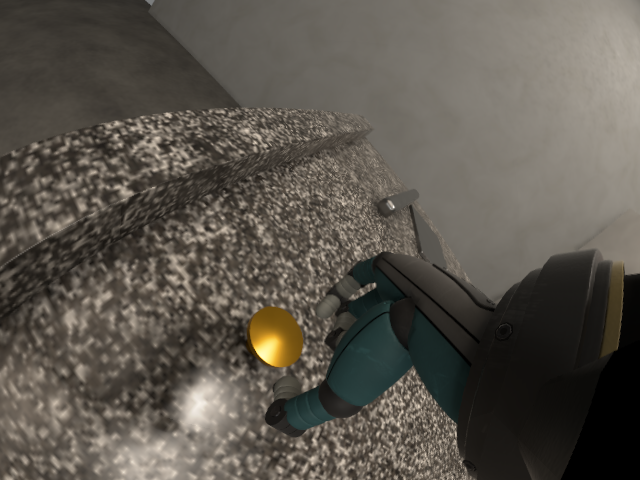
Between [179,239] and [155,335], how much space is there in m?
0.10

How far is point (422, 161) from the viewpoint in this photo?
75.62 inches

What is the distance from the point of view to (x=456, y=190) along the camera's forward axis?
1912mm

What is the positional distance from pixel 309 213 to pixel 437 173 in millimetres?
1865

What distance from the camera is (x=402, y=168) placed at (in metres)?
2.01

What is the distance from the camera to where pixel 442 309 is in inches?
2.44

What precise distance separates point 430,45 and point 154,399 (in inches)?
92.01

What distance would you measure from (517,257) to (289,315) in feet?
8.36

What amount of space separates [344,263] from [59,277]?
0.39 m

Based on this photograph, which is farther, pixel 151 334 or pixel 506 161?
pixel 506 161

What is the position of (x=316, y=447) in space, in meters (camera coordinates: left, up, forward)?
(0.004, -0.214, 0.201)

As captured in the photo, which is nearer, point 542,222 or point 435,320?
point 435,320

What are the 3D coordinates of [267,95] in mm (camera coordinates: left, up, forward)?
(498, 1371, 2112)

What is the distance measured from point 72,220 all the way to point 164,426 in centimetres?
16.0

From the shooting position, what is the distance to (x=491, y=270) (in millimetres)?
2068

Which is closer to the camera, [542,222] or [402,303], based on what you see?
[402,303]

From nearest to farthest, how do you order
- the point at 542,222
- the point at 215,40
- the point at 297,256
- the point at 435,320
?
1. the point at 435,320
2. the point at 297,256
3. the point at 542,222
4. the point at 215,40

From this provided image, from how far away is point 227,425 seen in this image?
16.4 centimetres

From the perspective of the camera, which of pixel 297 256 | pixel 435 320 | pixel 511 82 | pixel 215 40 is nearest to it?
pixel 435 320

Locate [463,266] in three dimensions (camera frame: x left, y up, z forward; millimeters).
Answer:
(-1377, -254, 2166)

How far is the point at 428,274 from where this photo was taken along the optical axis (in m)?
0.08

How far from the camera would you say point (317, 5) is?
155.9cm

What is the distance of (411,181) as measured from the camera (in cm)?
202.9
